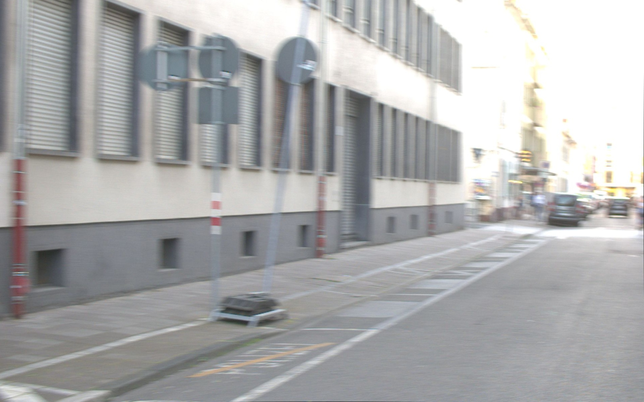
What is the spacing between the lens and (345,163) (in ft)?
85.9

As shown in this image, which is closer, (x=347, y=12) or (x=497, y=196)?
(x=347, y=12)

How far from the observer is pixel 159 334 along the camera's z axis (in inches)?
460

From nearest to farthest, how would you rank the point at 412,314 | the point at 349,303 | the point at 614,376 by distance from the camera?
the point at 614,376, the point at 412,314, the point at 349,303

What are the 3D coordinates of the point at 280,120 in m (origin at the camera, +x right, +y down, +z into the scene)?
(-0.73, -1.43, 21.45)

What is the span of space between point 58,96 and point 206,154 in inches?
175

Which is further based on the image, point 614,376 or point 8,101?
point 8,101

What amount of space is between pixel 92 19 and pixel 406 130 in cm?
1998

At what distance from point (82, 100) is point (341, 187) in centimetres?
1252

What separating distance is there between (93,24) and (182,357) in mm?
5383

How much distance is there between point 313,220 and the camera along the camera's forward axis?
23818 millimetres

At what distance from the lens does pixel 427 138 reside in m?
36.7

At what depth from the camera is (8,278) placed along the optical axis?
1222 centimetres

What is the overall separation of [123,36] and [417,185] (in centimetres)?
2067

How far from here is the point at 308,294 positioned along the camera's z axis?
54.8 feet

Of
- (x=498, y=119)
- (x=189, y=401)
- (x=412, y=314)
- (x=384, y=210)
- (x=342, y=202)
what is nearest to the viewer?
(x=189, y=401)

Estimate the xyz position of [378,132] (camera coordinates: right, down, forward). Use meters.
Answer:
(1.52, -1.66, 29.67)

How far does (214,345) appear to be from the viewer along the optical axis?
36.3 ft

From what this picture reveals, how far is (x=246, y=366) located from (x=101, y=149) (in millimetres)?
5075

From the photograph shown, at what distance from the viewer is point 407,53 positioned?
107ft

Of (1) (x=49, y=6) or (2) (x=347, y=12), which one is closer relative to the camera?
(1) (x=49, y=6)

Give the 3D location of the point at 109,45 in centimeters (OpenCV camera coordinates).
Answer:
(-267, -192, 1459)

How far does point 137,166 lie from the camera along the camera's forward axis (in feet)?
50.3
